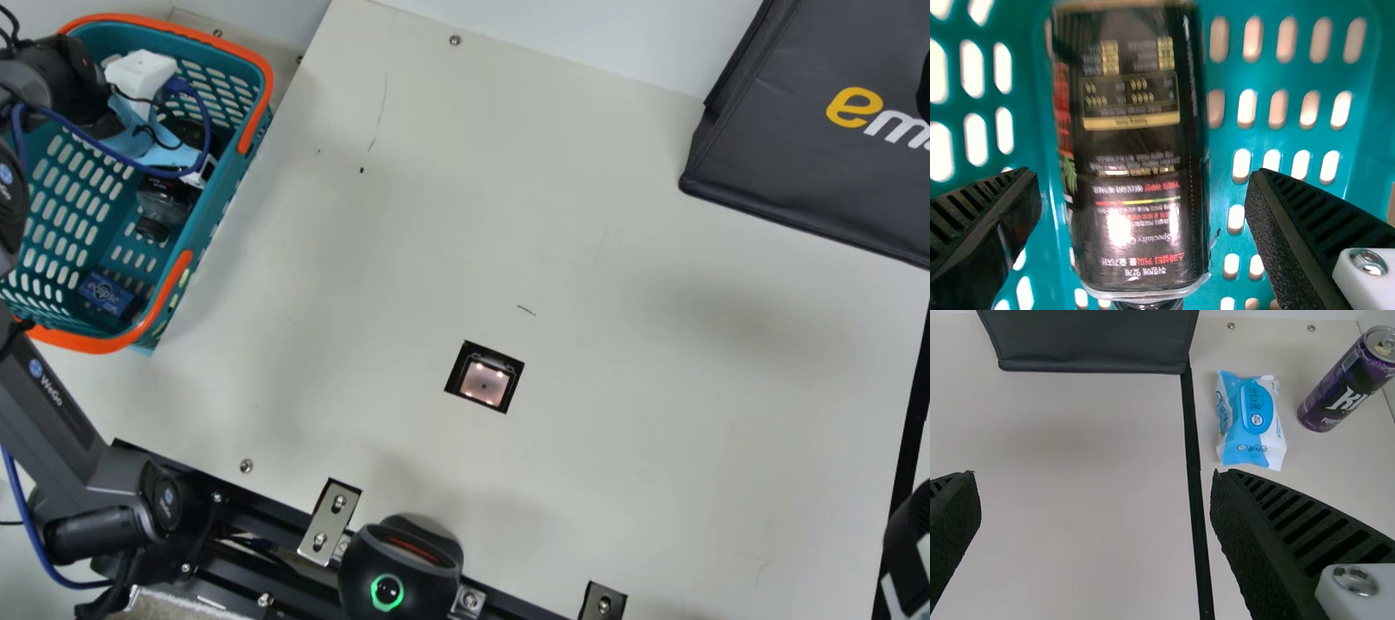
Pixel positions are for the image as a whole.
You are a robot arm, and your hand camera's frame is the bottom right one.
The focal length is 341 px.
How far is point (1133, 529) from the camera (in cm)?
43.1
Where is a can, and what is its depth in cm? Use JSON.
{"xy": [1343, 384], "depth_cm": 41.1}
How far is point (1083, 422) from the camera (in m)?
0.50
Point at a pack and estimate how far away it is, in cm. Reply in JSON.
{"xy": [1248, 428], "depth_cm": 43.5}
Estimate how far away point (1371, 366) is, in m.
0.37
